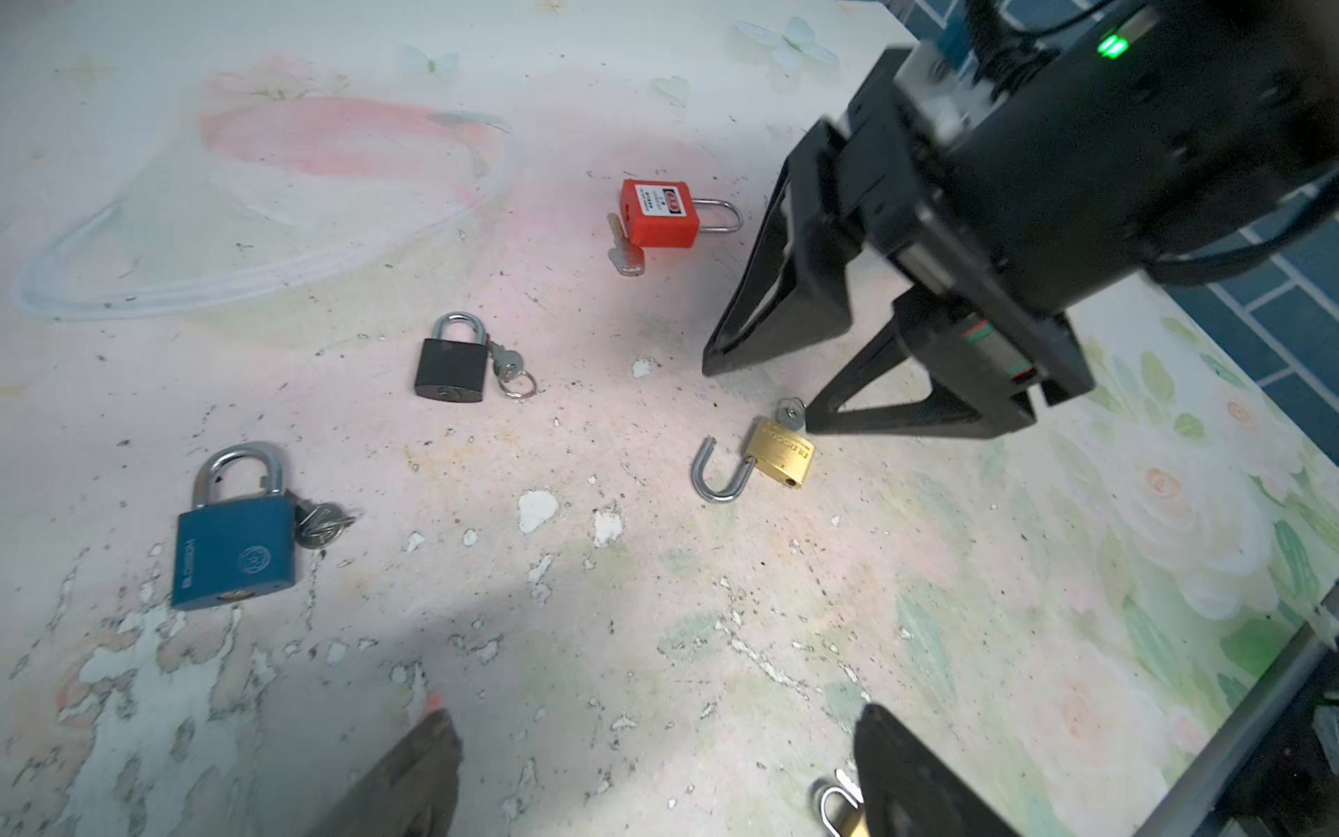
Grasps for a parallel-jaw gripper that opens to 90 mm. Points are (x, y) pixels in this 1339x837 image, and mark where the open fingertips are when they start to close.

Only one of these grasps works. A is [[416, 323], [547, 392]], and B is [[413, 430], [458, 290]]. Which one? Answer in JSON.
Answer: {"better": "B", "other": "slips"}

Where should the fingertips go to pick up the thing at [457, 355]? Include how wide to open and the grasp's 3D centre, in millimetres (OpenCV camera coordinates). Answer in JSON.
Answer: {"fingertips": [[460, 421], [476, 303]], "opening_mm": 73, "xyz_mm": [-98, -50, 252]}

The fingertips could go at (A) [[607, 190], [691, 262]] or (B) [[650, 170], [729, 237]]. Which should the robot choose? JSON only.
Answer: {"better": "A", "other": "slips"}

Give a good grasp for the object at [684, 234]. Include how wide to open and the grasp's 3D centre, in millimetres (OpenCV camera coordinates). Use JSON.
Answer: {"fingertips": [[614, 190], [699, 258]], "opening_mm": 78, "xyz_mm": [3, -151, 325]}

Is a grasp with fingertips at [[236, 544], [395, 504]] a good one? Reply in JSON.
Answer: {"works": false, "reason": "finger_hits_object"}

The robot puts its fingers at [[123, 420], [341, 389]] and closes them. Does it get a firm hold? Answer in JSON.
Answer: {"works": false, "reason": "misses"}

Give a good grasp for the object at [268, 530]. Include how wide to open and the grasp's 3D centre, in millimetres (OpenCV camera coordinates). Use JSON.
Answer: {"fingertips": [[158, 534], [328, 501]], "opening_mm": 60, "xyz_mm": [-170, 23, 197]}

